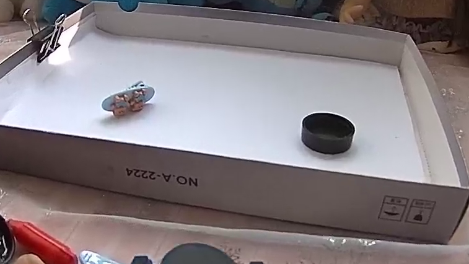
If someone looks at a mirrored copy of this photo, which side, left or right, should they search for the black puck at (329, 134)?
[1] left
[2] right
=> 1
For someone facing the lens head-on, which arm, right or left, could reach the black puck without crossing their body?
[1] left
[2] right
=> 1
